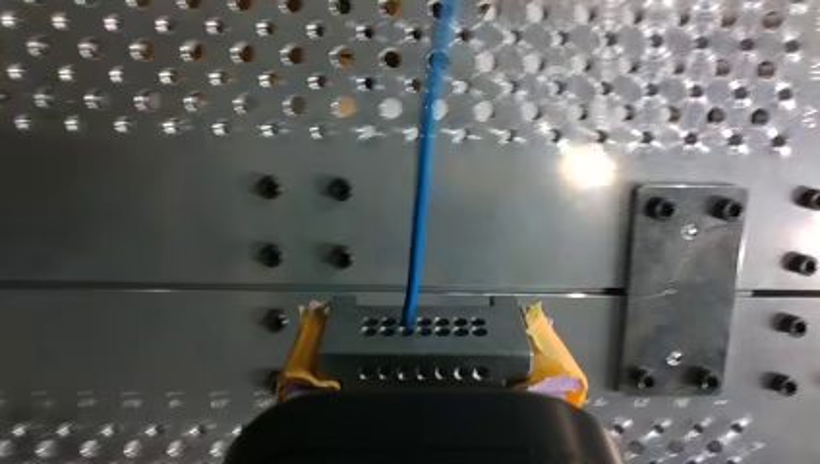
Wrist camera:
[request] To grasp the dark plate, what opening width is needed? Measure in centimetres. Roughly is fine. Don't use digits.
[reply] five centimetres
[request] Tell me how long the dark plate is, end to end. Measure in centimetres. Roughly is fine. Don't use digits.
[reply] ten centimetres
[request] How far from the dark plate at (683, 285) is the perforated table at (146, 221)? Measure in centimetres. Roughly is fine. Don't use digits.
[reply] twenty-four centimetres
